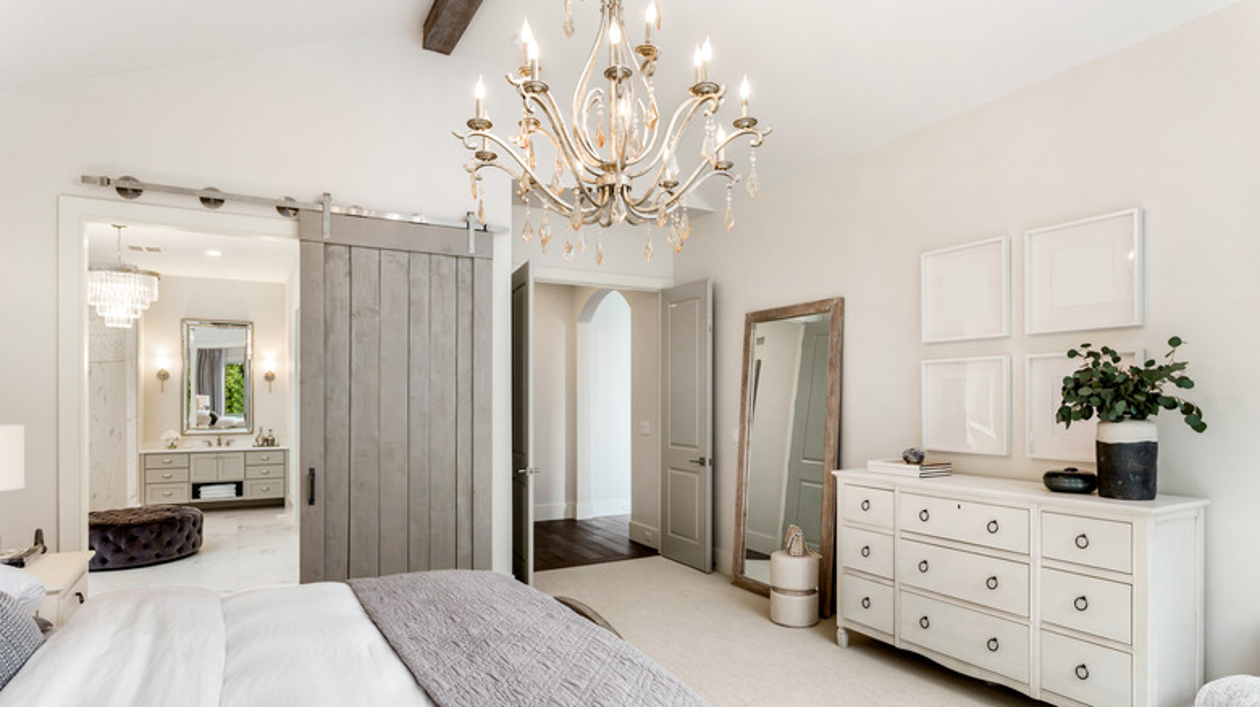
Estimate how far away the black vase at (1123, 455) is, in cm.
254.1
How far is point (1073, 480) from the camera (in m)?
2.752
